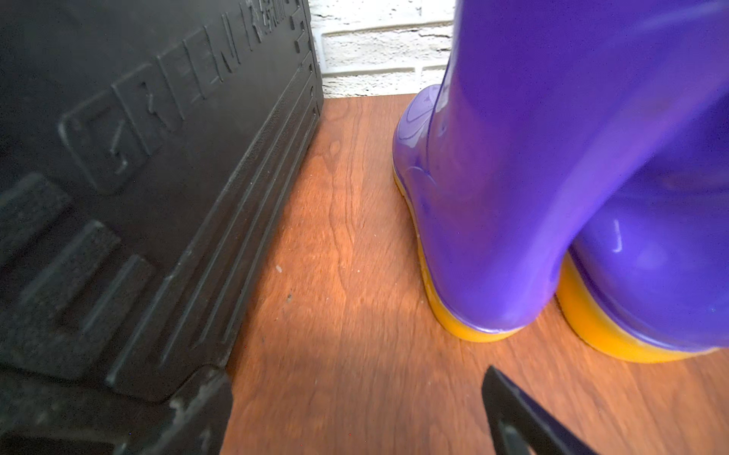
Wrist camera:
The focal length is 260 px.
Checking alignment with the purple boot: does the arm go left or right?
right
In the wrist camera's image, what's the vertical gap between the purple boot and the gripper's pointing direction? [centimetres] Digits only. Positive means down.
-9
